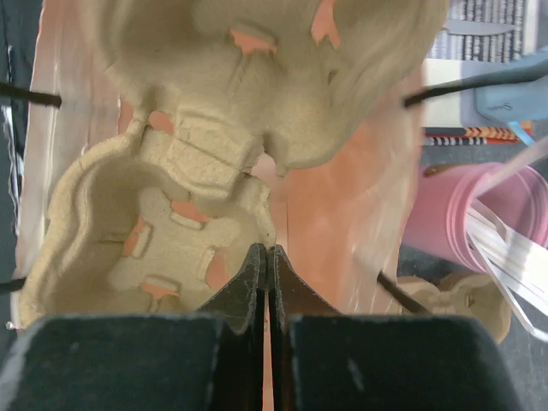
measured depth of the carrier located at (171,214) (centimetres): 18.4
direct distance the carrier located at (171,214)–pixel (461,173) (centimetres): 27.7
pixel (526,128) depth from viewpoint (centimetres): 47.4
distance between pixel (456,74) and pixel (410,367) (centimetres): 51.6
